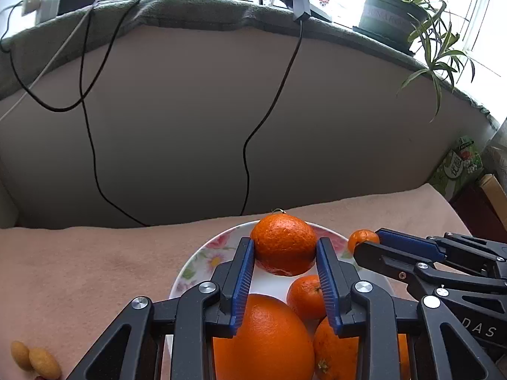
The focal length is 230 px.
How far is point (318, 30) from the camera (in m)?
0.248
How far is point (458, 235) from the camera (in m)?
0.153
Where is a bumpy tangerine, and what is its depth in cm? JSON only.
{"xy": [284, 250], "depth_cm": 11.3}
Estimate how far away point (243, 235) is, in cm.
17.9
